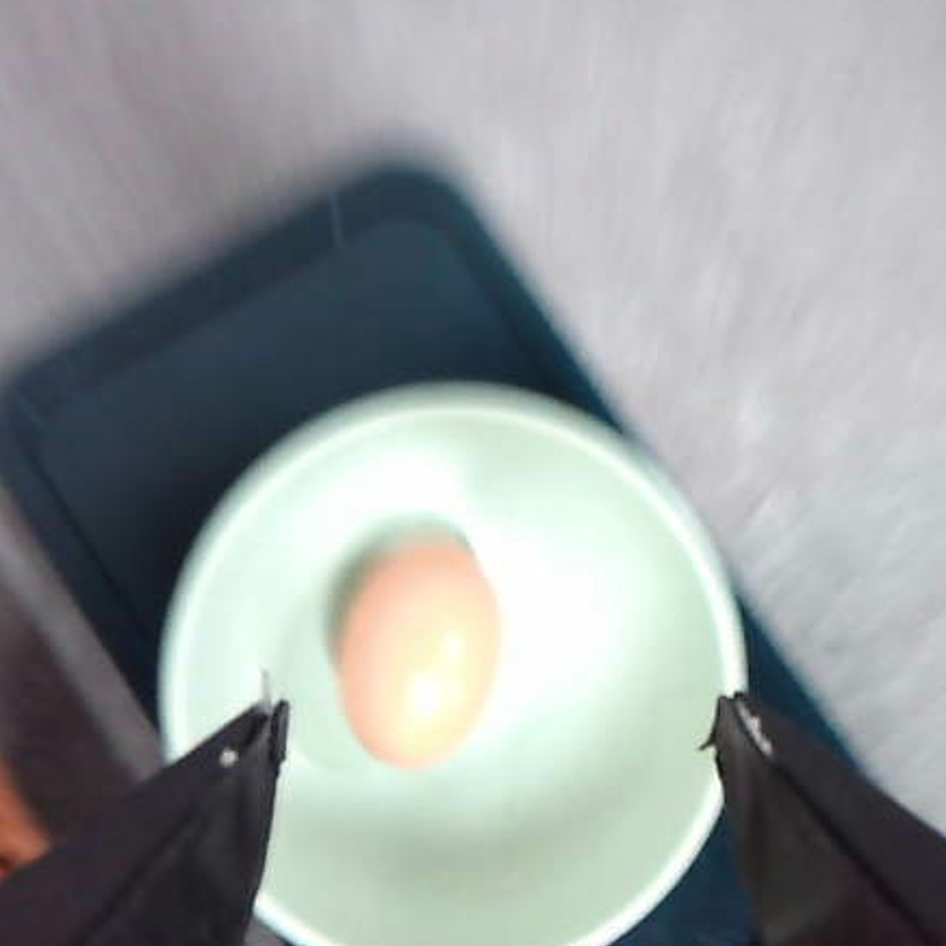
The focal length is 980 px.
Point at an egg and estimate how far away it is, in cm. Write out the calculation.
Position in the image: (419, 619)
Endpoints: (418, 541), (418, 766)
Span in pixels = 766 - 541 = 225 px
True span ~ 6.2 cm
Distance = focal length * true span / span in pixels = 980 * 6.2 / 225 = 27.0 cm
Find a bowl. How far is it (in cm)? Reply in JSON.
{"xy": [480, 871], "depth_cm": 26.4}
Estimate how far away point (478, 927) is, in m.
0.244
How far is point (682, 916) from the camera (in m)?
0.290
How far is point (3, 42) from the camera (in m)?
0.322
